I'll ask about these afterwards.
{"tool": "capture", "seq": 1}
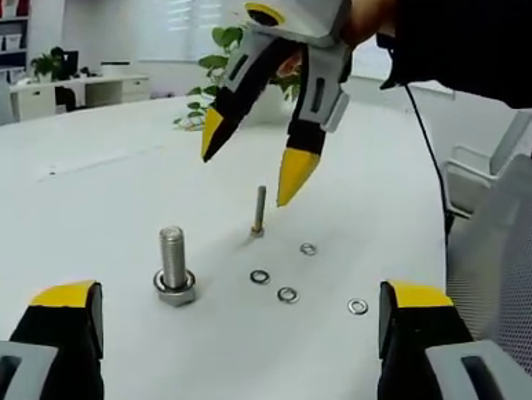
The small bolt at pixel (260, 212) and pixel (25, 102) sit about two thousand nine hundred fifty-five millimetres from each other.
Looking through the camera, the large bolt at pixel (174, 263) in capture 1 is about two hundred twelve millimetres away.
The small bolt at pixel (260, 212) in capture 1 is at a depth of three hundred twenty-four millimetres.
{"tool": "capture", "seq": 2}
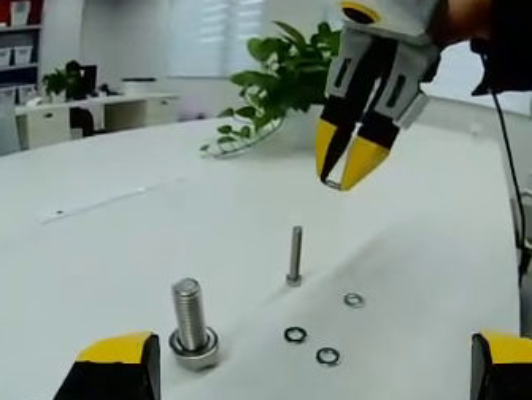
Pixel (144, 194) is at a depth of five hundred forty-three millimetres.
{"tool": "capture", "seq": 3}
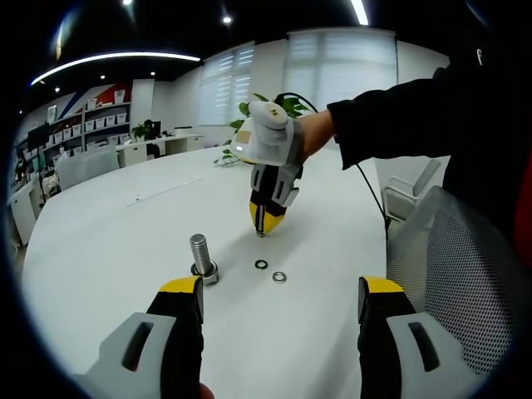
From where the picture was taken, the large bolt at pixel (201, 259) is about one hundred eighty-two millimetres away.
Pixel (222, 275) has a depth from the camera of two hundred fourteen millimetres.
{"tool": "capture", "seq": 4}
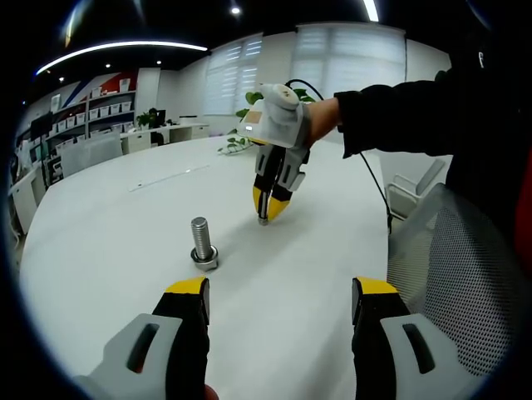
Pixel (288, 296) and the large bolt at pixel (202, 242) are one hundred fifteen millimetres apart.
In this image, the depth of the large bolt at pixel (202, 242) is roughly one hundred eighty-two millimetres.
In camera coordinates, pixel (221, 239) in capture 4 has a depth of two hundred fifty-five millimetres.
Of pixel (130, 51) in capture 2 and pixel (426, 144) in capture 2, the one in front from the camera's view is pixel (426, 144) in capture 2.
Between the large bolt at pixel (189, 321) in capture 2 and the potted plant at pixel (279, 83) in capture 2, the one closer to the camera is the large bolt.
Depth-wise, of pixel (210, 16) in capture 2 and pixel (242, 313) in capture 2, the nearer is pixel (242, 313) in capture 2.
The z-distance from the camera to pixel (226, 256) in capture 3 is two hundred fifty millimetres.
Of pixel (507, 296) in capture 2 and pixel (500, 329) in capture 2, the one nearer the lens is pixel (500, 329) in capture 2.
